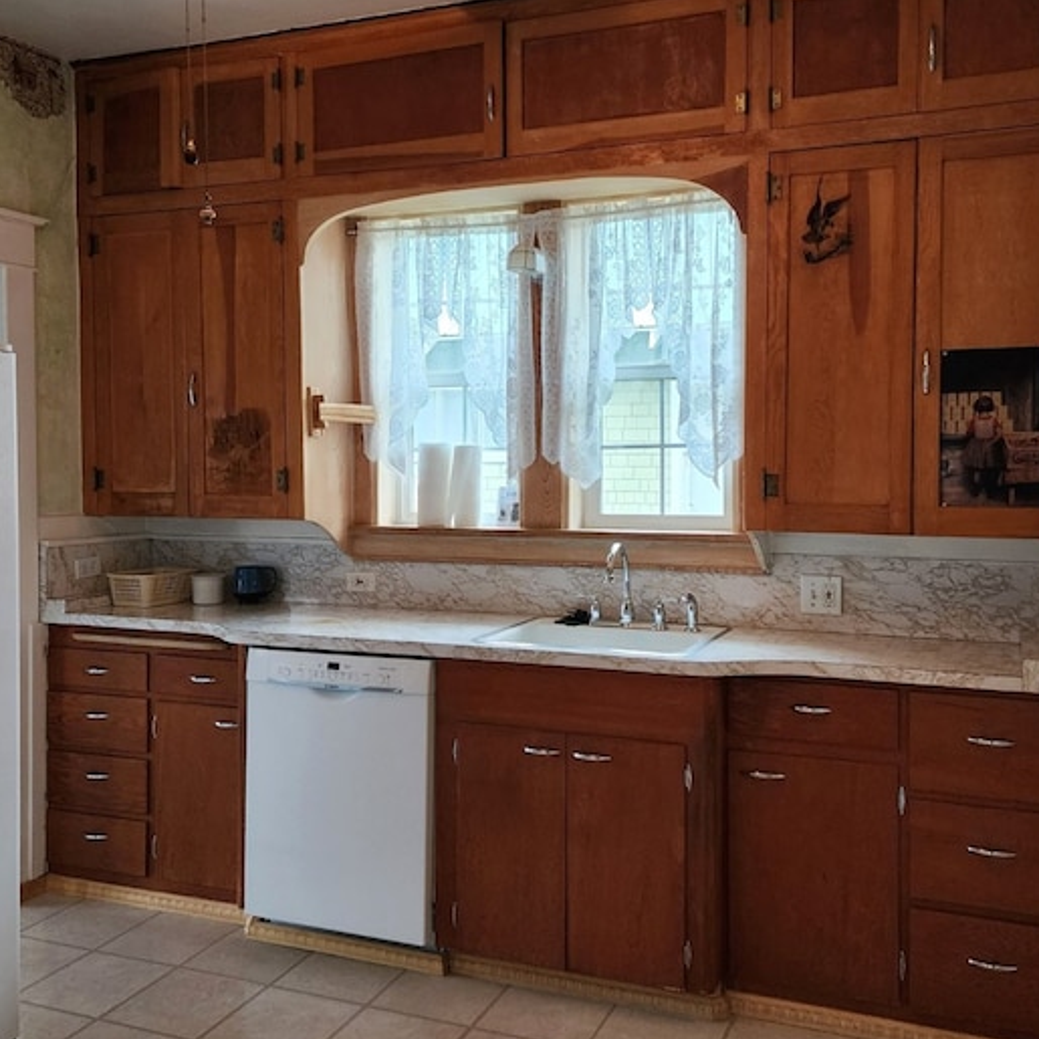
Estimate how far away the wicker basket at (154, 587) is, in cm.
382.6
